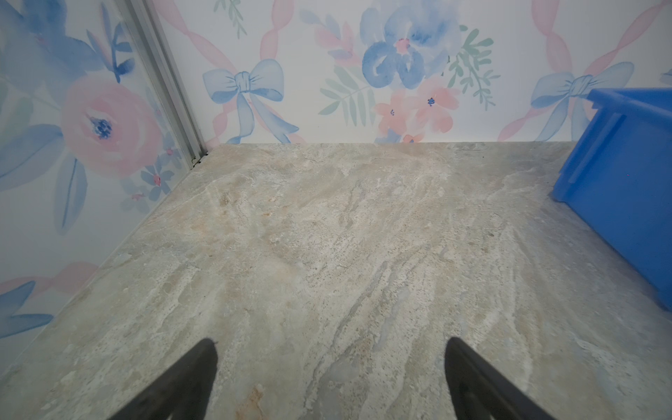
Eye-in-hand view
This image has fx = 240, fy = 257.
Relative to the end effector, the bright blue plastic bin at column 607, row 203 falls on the right.
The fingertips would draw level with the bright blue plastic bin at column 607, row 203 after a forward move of 15.7 centimeters.
